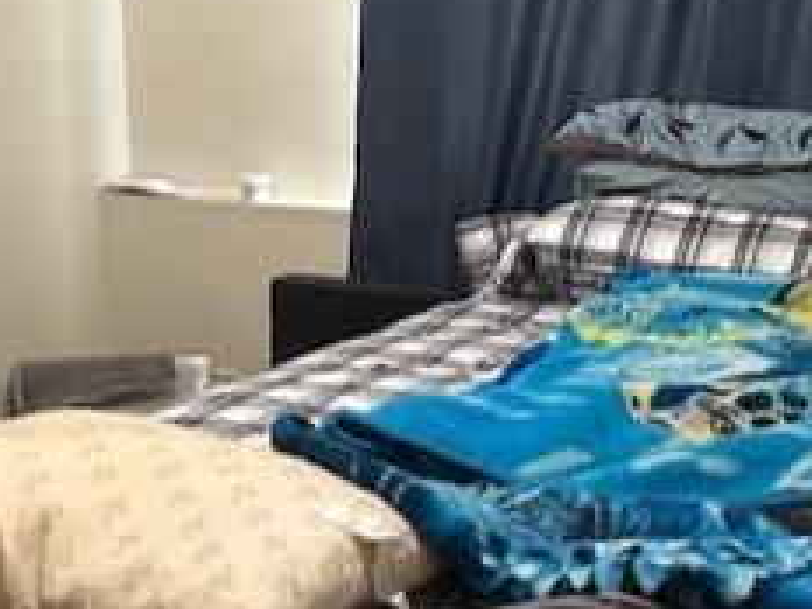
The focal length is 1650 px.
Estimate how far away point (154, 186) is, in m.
3.965
